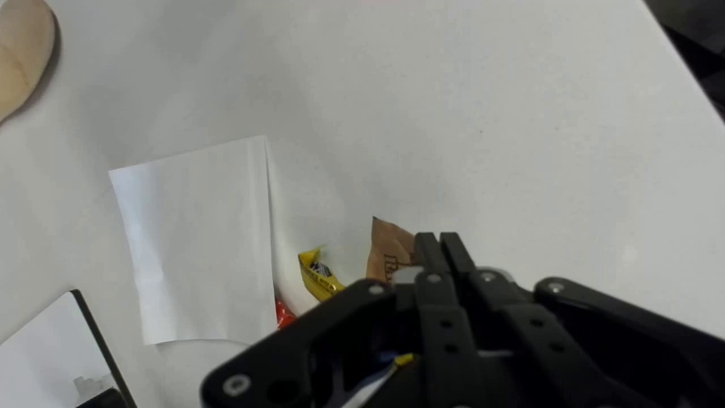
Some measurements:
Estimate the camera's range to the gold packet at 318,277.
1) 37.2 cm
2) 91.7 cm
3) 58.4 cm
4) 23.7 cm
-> 4
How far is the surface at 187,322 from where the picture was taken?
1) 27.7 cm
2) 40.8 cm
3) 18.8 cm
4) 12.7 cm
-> 1
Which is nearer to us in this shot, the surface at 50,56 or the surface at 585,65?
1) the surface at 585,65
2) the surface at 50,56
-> 1
